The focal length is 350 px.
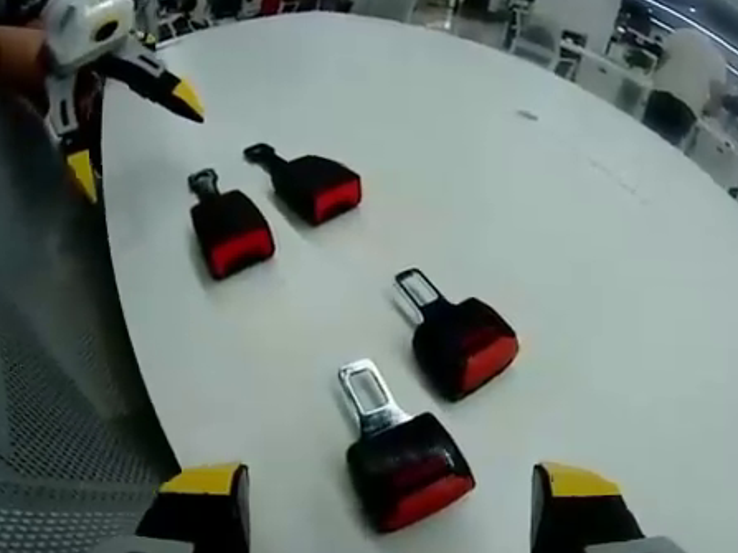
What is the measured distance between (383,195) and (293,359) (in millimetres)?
185

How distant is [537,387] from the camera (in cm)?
20.5

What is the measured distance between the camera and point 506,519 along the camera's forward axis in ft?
0.476

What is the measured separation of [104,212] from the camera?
0.291 m

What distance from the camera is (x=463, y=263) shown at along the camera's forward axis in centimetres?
27.7

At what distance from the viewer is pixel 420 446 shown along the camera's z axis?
0.492 feet

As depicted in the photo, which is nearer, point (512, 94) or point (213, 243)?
point (213, 243)

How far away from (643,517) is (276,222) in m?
0.366

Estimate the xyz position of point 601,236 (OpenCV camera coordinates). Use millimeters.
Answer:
(269, -55, 341)

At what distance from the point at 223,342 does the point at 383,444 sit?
122mm

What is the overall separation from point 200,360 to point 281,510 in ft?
0.344

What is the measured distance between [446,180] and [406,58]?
0.459 metres

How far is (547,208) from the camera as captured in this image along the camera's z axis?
1.167 feet

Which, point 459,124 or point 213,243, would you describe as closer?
point 213,243

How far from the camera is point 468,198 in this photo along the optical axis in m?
0.342

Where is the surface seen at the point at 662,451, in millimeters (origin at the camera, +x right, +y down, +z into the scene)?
(227, 124, 170)

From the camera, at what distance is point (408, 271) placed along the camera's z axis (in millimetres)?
255

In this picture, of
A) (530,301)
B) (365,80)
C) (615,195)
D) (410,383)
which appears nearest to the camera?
(410,383)

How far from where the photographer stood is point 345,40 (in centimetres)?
71.8

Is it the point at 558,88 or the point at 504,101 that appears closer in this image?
the point at 504,101

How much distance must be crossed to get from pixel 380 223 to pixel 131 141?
383 millimetres

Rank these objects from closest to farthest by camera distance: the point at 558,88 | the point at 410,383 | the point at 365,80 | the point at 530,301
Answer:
the point at 410,383
the point at 530,301
the point at 365,80
the point at 558,88

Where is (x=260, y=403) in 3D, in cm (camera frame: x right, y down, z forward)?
(-6.3, 7.1, 18.3)
